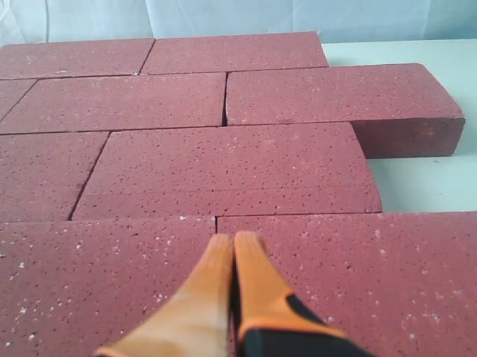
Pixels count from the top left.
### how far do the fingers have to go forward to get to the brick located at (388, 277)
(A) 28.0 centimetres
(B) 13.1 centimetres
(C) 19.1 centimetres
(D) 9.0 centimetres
(D)

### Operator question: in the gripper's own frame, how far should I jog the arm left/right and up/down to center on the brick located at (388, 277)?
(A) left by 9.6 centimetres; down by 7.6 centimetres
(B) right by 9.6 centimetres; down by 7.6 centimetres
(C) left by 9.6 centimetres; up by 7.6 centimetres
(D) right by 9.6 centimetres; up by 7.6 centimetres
(B)

